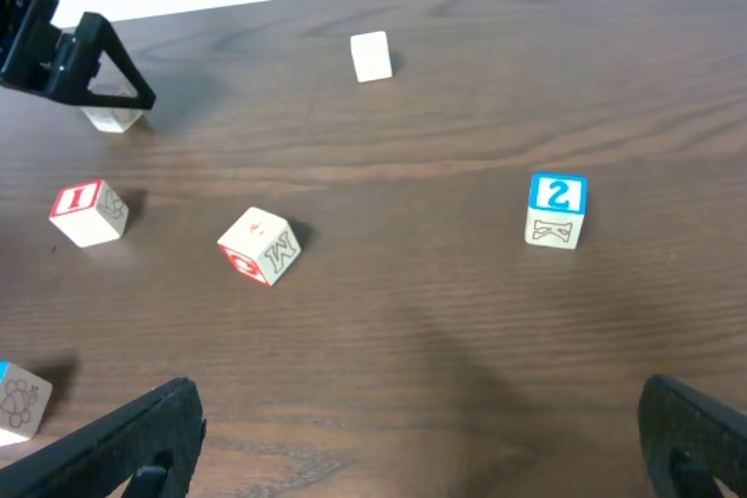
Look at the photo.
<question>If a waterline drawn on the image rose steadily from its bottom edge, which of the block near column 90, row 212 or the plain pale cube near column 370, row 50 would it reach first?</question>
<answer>The block.</answer>
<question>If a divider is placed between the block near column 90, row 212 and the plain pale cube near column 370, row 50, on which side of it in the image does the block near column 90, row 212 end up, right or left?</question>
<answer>Left.</answer>
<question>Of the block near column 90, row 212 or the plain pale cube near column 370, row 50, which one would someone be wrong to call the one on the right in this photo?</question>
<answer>The block.</answer>
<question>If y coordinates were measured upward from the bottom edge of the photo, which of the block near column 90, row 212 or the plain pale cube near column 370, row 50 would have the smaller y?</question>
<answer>The block.</answer>
